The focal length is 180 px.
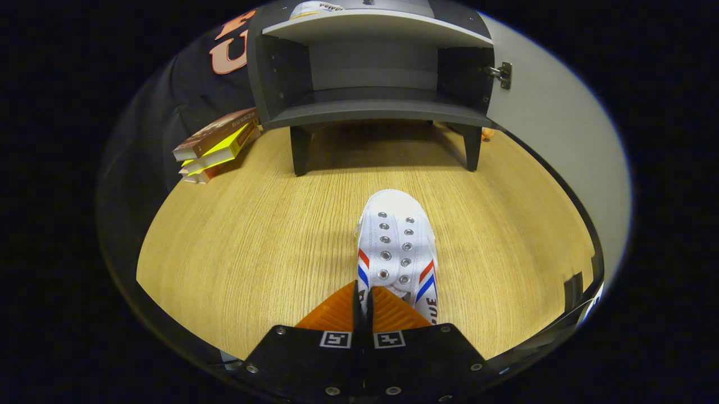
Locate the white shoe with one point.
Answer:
[397,249]

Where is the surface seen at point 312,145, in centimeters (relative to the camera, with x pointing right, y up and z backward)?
(-11.1, 15.5, -35.5)

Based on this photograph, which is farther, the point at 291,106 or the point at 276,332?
the point at 291,106

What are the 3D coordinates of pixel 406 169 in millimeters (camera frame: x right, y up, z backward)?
(70, 76, -292)

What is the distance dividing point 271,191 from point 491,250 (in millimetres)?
346

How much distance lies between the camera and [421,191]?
0.850 ft

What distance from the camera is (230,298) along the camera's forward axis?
0.155m

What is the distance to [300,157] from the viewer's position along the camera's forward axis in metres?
0.279

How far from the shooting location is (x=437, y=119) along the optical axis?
7.89 inches

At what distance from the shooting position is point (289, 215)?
0.243 meters

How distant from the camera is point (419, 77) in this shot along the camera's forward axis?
1.116ft

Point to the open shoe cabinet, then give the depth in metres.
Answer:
(374,84), 0.365 metres

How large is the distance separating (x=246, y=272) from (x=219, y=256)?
63mm

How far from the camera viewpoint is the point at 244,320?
13.9 centimetres

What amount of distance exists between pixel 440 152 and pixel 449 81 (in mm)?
223

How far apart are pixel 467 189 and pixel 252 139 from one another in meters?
0.530

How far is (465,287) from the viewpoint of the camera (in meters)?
0.169

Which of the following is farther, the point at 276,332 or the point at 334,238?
the point at 334,238
